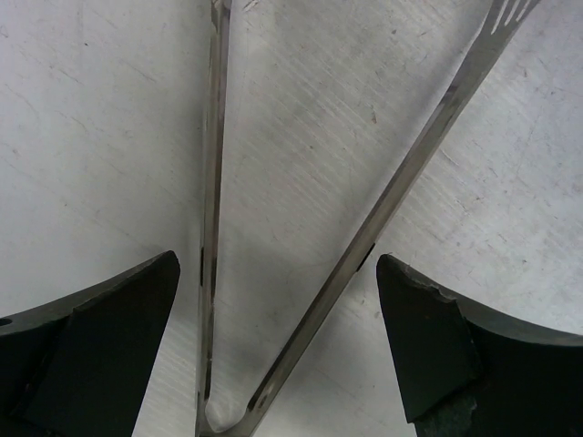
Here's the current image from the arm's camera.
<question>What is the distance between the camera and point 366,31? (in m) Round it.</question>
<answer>approximately 0.14 m</answer>
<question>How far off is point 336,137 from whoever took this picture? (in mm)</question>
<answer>approximately 151 mm</answer>
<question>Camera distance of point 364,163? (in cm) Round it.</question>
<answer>approximately 15 cm</answer>
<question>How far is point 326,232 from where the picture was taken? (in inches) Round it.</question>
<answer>approximately 6 in</answer>
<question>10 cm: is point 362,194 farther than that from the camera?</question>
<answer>yes</answer>
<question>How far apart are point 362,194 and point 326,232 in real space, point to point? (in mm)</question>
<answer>approximately 23 mm</answer>
